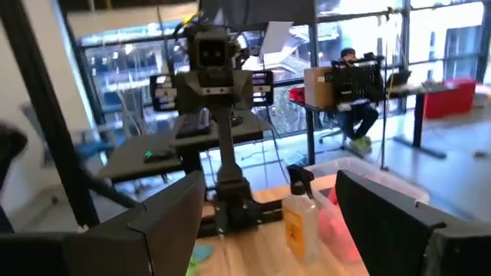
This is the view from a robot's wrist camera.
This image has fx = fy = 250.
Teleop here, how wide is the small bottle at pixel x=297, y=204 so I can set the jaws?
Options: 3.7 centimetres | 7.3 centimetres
7.3 centimetres
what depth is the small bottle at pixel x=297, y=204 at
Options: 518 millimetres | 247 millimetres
518 millimetres
